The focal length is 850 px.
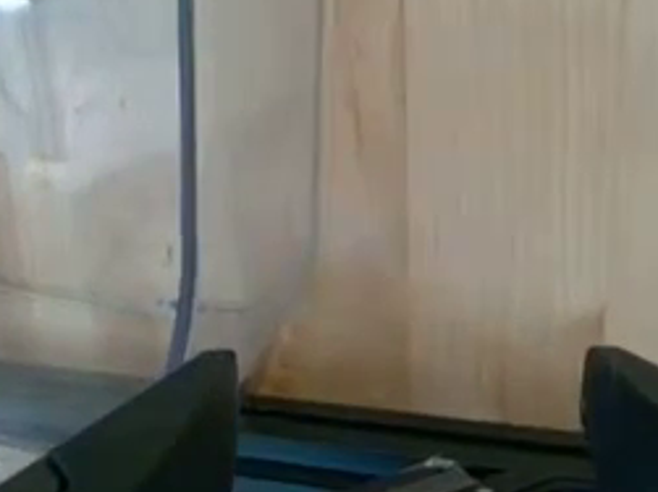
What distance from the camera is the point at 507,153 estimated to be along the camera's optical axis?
192 millimetres

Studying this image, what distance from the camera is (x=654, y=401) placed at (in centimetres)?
8.7

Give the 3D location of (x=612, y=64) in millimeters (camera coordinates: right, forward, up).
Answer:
(60, 179, 39)

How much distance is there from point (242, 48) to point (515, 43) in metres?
0.06

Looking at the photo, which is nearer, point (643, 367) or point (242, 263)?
point (643, 367)

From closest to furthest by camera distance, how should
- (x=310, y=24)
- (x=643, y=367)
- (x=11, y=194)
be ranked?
(x=643, y=367), (x=310, y=24), (x=11, y=194)

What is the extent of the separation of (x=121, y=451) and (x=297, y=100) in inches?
5.45

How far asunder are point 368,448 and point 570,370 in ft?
0.17

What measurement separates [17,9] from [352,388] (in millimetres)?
132

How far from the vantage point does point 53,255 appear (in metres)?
0.24

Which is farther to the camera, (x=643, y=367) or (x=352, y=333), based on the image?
(x=352, y=333)

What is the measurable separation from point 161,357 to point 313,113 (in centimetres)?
8.5

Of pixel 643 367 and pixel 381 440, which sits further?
pixel 381 440

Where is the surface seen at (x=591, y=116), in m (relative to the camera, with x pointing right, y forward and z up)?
(0.057, 0.184, 0.028)

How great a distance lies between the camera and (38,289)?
248mm

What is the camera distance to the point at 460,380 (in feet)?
0.70

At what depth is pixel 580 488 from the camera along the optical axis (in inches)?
7.44

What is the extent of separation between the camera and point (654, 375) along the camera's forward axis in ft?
0.31

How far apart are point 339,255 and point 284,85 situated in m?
0.04

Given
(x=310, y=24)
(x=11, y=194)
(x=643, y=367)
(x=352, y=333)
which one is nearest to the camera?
(x=643, y=367)

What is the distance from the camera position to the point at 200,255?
0.23 meters

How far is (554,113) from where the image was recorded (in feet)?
0.61

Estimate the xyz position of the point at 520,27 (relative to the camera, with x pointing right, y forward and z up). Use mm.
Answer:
(41, 183, 47)
